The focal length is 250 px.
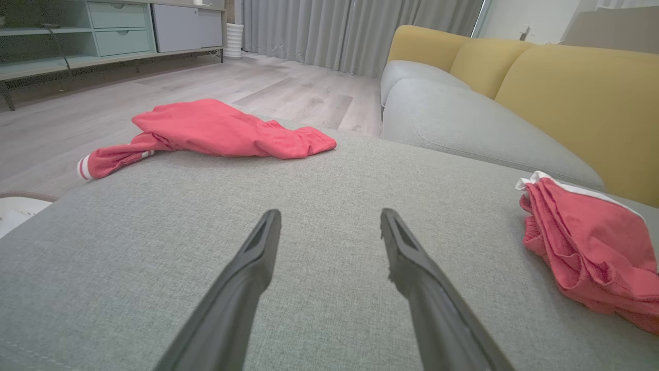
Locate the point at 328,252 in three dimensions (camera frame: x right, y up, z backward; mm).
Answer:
(-1, -51, -227)

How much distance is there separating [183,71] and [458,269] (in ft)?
8.611

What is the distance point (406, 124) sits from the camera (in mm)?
810

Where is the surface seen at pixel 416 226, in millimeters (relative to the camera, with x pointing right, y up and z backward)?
(93, -33, -267)

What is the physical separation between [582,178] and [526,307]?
65.9 cm

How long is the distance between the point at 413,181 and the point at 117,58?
2.079 m

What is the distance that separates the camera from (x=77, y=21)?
130.8cm

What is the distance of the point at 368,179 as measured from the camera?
33.1 cm

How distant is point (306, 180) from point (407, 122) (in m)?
0.631

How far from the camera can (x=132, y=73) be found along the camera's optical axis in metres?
1.840

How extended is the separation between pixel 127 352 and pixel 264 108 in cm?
169.5

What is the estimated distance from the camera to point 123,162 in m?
0.304

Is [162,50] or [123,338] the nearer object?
[123,338]

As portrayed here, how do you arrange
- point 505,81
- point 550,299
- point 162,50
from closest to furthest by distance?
point 550,299 < point 505,81 < point 162,50

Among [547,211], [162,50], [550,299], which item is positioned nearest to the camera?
[550,299]

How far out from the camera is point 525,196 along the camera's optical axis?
284 millimetres

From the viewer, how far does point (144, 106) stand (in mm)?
1379

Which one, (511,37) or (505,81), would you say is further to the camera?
(511,37)

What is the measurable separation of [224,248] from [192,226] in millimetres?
41

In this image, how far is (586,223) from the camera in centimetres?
22.9

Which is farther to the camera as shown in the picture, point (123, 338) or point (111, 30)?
point (111, 30)

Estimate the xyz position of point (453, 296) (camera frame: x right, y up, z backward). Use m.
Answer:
(0.033, -0.026, -0.065)

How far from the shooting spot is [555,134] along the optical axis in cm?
92.3
